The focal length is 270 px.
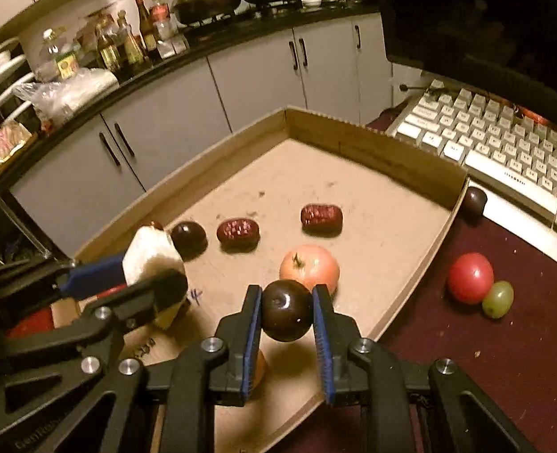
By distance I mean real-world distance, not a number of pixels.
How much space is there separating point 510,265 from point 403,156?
124mm

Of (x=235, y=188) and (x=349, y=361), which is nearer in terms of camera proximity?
(x=349, y=361)

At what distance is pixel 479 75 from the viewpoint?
0.734 ft

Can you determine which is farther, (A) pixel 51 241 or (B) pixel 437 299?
(A) pixel 51 241

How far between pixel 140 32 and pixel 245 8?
1.839 feet

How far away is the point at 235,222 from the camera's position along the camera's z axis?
0.642ft

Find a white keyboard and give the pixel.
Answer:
(546, 163)

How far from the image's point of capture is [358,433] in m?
0.110

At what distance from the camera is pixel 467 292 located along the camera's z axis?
0.420 feet

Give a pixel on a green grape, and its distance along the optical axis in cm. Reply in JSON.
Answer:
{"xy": [498, 298], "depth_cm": 12.3}

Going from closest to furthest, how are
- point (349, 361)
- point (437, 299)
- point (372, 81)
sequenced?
point (349, 361)
point (437, 299)
point (372, 81)

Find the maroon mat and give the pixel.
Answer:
(511, 355)

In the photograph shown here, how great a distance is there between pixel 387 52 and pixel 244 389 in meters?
0.403

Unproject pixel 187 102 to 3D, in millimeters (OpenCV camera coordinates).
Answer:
(-295, -396, 781)

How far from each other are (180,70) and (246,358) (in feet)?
2.850

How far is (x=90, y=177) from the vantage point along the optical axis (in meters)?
0.686

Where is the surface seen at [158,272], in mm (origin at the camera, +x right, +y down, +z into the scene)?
(-57, 22, 120)

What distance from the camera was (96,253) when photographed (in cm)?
19.9

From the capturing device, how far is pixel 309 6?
106.9 centimetres

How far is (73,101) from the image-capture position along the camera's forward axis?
0.564 m

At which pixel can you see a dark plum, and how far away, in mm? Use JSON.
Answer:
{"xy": [474, 201], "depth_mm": 172}

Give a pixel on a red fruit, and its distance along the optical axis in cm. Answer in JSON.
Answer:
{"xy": [469, 278], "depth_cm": 12.8}
